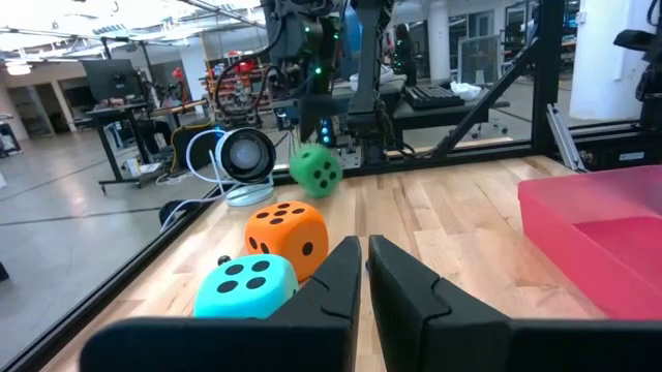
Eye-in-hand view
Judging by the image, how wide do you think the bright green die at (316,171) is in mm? about 100 mm
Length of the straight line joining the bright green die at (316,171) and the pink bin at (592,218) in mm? about 428 mm
